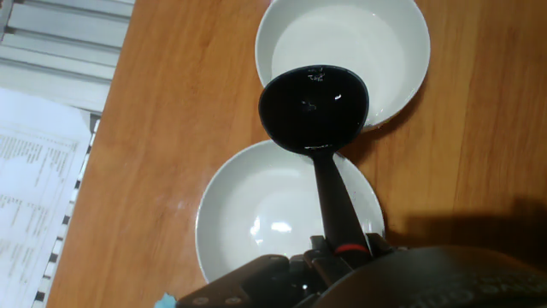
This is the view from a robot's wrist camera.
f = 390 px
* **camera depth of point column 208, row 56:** 49.2 centimetres
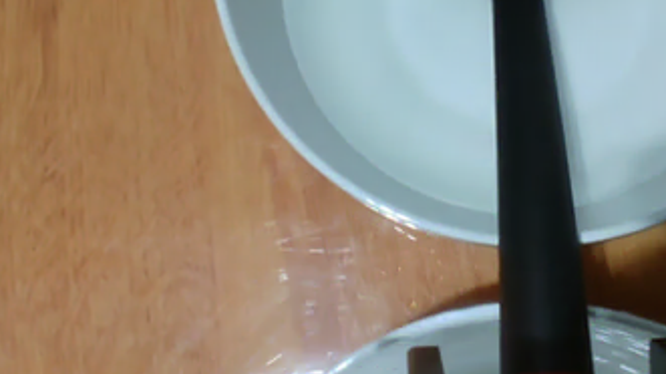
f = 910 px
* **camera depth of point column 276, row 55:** 27.7 centimetres
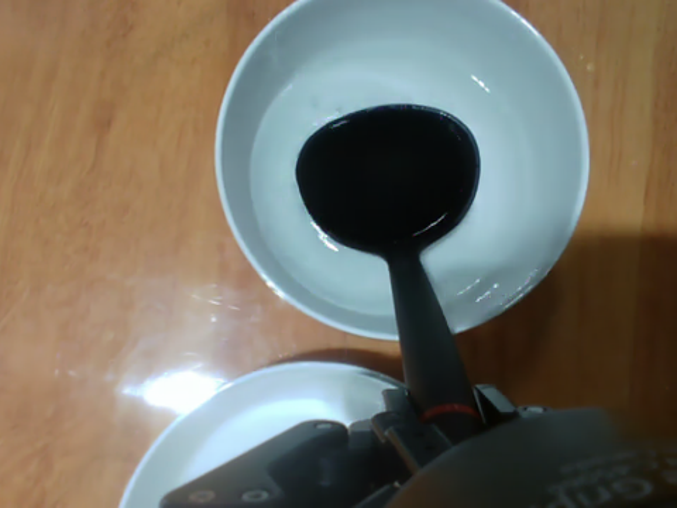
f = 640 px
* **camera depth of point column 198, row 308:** 37.4 centimetres
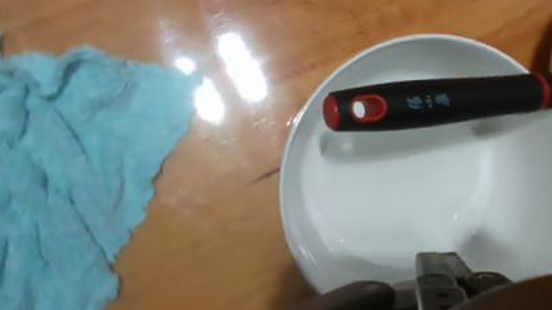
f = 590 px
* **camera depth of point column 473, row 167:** 41.6 centimetres
